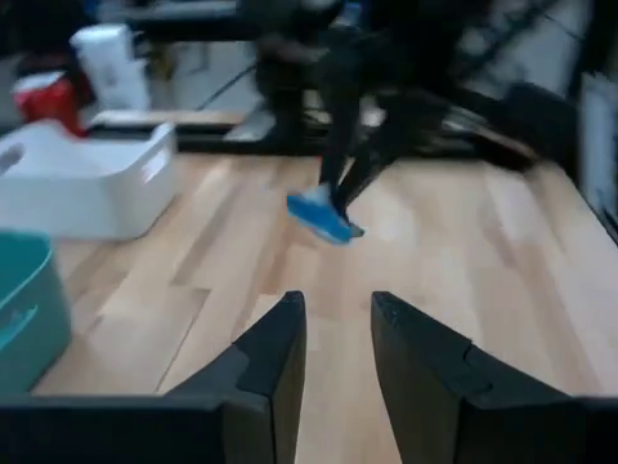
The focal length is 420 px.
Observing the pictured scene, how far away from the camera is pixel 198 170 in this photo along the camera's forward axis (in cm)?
56.6

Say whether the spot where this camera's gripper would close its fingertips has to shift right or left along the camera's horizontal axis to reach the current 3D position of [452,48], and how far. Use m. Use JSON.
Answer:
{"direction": "right", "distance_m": 0.063}

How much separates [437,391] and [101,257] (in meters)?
0.415

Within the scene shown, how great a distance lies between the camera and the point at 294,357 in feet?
0.252

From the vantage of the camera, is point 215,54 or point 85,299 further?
point 215,54

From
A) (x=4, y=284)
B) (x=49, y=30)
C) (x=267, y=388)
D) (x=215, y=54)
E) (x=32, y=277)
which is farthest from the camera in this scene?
(x=215, y=54)

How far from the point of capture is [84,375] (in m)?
0.294

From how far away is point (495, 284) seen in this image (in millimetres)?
358

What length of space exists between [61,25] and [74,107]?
3.707 m

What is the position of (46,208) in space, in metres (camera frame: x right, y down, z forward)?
(-0.265, -0.024, 0.414)

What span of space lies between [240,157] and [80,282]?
28.5 centimetres

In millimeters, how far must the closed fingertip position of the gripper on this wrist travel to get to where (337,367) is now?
199

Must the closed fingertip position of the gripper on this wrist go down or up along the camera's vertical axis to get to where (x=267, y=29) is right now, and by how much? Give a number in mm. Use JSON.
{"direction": "up", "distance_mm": 133}

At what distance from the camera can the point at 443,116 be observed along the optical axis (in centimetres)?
20.7

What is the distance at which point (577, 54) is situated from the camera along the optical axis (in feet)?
1.528

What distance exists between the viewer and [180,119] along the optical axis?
2.286 feet

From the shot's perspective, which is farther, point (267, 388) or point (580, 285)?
point (580, 285)

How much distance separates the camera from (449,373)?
0.065 m

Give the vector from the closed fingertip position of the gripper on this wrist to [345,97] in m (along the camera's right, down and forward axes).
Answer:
(0.011, -0.090, 0.109)

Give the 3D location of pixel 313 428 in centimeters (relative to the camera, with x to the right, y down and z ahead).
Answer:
(0.3, 12.2, 25.6)

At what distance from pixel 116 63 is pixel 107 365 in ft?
11.237

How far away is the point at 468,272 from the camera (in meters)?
0.372

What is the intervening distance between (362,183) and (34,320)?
23.3 cm

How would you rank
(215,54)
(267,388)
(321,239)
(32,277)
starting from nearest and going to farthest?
1. (267,388)
2. (32,277)
3. (321,239)
4. (215,54)

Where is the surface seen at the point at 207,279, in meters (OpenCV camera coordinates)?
(-0.093, 0.043, 0.379)

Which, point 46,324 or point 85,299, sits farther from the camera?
point 85,299

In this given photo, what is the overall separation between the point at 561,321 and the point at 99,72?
3.630 meters
